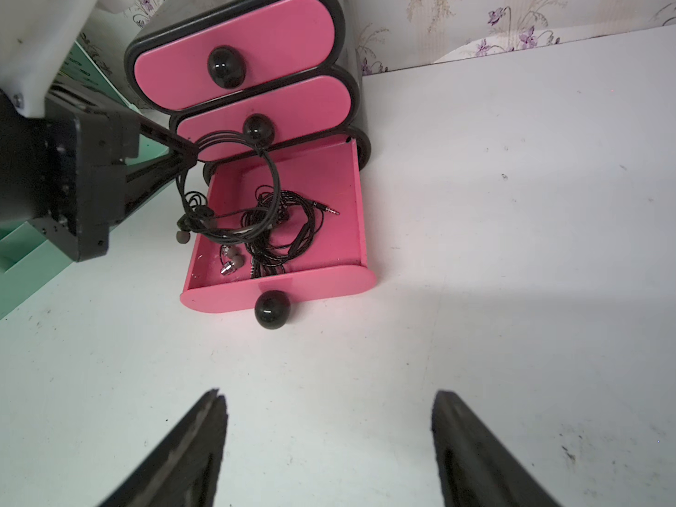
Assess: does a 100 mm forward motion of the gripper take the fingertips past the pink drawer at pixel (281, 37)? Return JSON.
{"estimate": false}
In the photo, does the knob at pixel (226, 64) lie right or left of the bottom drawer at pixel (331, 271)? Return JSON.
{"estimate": "left"}
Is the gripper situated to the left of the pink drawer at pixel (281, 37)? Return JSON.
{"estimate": false}
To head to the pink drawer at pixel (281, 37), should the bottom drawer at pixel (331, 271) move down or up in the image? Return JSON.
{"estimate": "up"}
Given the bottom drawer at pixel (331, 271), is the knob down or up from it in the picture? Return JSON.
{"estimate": "up"}
